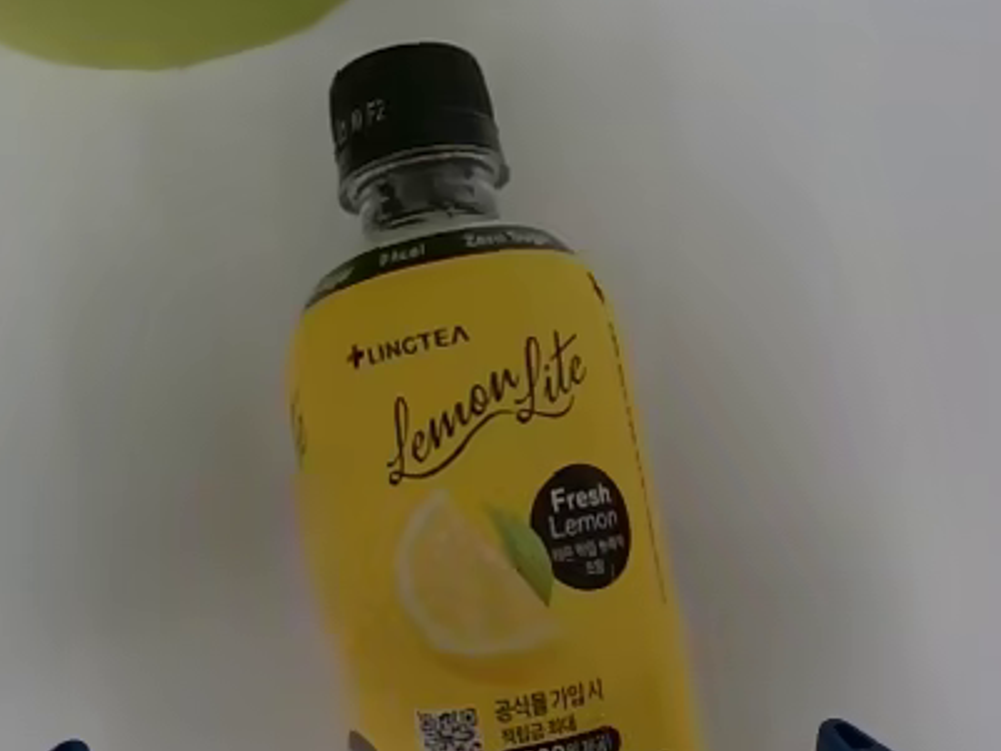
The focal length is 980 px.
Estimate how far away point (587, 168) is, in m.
0.217
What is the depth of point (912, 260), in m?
0.214
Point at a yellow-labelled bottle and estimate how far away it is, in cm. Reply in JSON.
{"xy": [485, 550], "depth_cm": 15.0}
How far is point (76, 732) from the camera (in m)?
0.215
